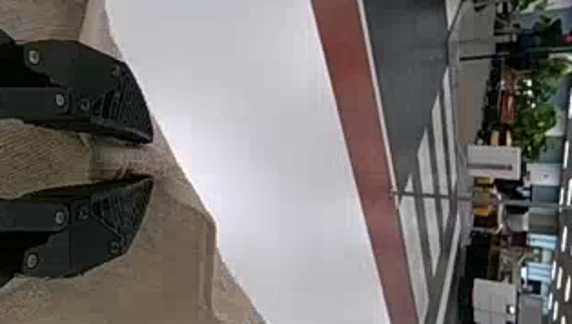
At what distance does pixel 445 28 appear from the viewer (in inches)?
243.18

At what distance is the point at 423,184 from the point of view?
4.984 meters

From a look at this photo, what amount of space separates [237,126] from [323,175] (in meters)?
0.211

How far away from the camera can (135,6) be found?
30.7cm

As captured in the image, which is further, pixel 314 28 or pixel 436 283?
pixel 436 283

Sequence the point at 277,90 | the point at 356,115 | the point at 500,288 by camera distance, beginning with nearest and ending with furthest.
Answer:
the point at 277,90
the point at 356,115
the point at 500,288

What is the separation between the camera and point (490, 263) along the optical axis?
9017mm

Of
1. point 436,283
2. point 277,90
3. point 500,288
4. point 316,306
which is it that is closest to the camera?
point 277,90

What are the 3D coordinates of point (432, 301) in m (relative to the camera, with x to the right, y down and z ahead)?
(2.137, 2.031, 5.742)

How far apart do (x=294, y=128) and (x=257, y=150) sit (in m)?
0.082

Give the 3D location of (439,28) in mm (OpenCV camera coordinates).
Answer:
(2274, -1982, 5786)

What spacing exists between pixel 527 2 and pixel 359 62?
267.62 inches

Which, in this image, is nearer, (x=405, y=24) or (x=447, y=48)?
(x=405, y=24)

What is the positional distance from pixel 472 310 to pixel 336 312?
9.217 metres

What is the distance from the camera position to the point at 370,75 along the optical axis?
317.8 centimetres

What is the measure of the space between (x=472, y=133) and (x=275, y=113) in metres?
9.646

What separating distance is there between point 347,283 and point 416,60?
169.60 inches

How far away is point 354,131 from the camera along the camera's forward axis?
9.484 ft

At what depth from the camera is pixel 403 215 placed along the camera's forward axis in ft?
13.818

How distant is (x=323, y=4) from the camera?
7.852 ft

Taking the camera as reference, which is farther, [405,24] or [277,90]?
[405,24]

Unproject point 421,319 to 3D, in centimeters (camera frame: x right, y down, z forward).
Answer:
(179.8, 208.9, 522.1)

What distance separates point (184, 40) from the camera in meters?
0.351
